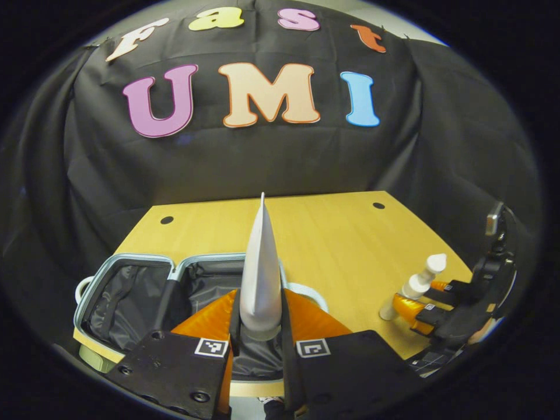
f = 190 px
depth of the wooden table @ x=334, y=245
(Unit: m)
0.524 metres.
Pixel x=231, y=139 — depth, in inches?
24.8 inches.
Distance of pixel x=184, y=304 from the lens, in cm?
29.4 centimetres.
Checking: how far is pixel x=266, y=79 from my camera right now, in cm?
51.4 centimetres.
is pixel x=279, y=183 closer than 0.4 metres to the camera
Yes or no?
No.
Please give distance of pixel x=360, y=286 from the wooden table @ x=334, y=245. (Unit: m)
0.171 metres.
